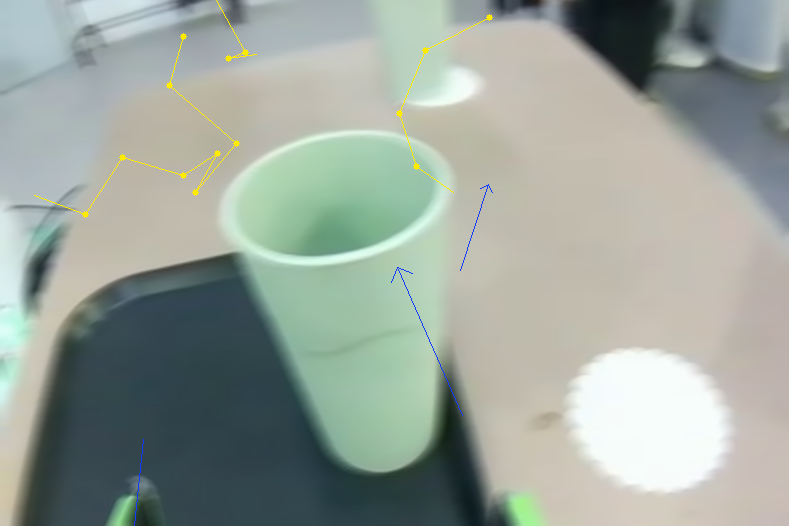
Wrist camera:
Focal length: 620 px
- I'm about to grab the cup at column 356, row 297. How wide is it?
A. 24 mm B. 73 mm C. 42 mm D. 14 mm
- B.
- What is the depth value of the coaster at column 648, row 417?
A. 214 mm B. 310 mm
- B.
